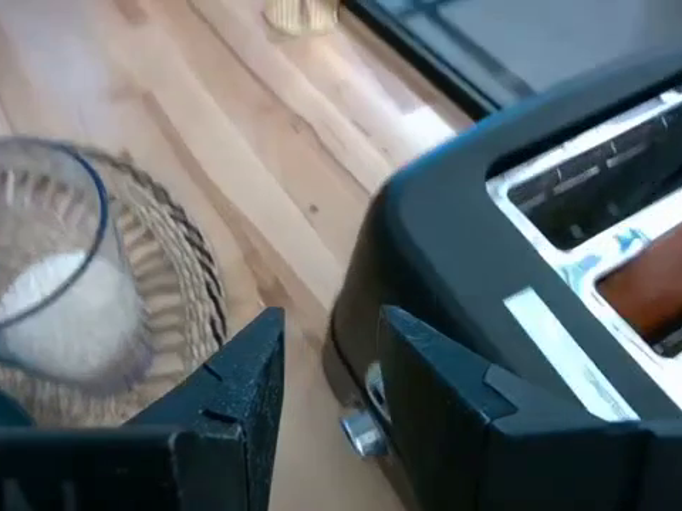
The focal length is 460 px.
How far is the spot at (344, 152) from me, looking through this camera, in centimetres? Tell me briefly. It's 38.9 centimetres away.
What's the distance to the spot at (476, 261) from the camera position, in centimetres? Tell me briefly. Somewhere near 15.8 centimetres.
which one closer to camera, the spot at (544, 92) or the spot at (202, 304)? Tell me briefly. Looks like the spot at (544, 92).
From this vantage point, how far off is the spot at (78, 347), in centimetres? Tell me briefly. It's 18.5 centimetres away.
how far the spot at (124, 172) from the spot at (202, 304)
In centimetres, please. Tell me briefly. Approximately 13.2 centimetres.
What's the camera's distance to the spot at (124, 172), in centimetres? Tell me briefly. Approximately 34.6 centimetres.
How far from the camera would you say the spot at (193, 413) is, in centimetres? Tell me briefly. That's 5.9 centimetres.
